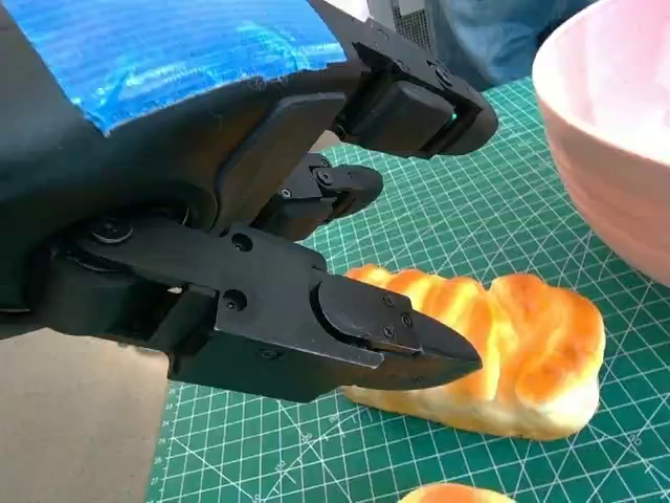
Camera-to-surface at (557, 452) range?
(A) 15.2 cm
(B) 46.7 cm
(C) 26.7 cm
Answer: A
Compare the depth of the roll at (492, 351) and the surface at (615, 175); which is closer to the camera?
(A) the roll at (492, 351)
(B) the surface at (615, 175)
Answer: B
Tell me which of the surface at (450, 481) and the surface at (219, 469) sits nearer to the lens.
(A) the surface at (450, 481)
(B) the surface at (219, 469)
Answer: A
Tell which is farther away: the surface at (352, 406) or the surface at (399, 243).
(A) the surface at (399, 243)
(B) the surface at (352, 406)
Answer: A
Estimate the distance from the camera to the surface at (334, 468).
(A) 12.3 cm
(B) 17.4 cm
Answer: B
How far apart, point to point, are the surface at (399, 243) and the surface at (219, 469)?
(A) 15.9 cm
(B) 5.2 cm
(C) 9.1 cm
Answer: A
